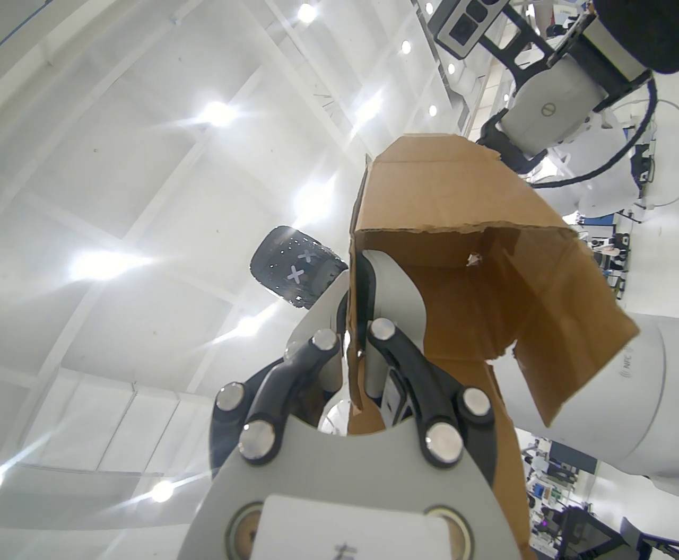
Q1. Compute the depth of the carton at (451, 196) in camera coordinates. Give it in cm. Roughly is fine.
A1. Roughly 11 cm

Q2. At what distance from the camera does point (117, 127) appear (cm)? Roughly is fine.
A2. Roughly 287 cm

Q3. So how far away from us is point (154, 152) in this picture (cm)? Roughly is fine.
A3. Roughly 311 cm

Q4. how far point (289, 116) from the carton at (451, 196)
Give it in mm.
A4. Roughly 4211 mm

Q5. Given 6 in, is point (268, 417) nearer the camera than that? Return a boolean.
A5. True

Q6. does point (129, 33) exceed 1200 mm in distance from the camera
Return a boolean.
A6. True

